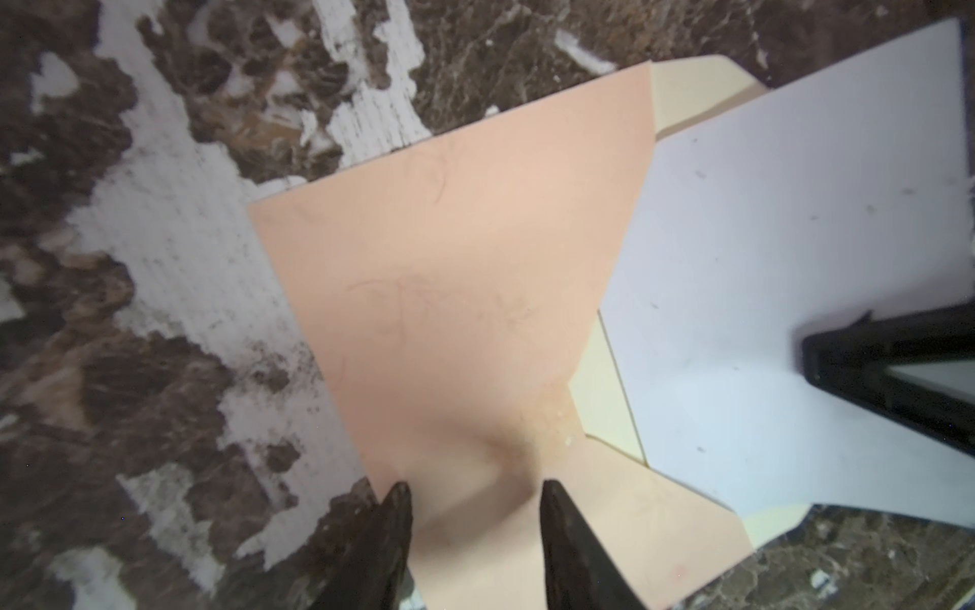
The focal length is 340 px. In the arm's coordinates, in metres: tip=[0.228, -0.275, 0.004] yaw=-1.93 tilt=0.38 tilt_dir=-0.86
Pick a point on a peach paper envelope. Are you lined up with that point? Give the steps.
Peach paper envelope: at (445, 252)
Where the gripper would land: (467, 487)
Error right in the picture ≈ -0.006 m
Error up in the picture ≈ 0.063 m
Picture right, in the arm's axes = (cos(yaw), sin(yaw)) = (cos(-1.93), sin(-1.93)) = (-0.352, -0.936)
Picture up, in the arm's axes = (-sin(yaw), cos(yaw)) = (0.936, -0.352)
Move = error right × picture right + error up × picture up = -0.006 × (-0.352, -0.936) + 0.063 × (0.936, -0.352) = (0.061, -0.017) m
Goal = tip + move = (0.228, -0.275) + (0.061, -0.017) = (0.289, -0.292) m
Length of the move = √(0.061² + (-0.017)²) = 0.063 m
Lined up (within 0.02 m)? 0.063 ≥ 0.02, so no
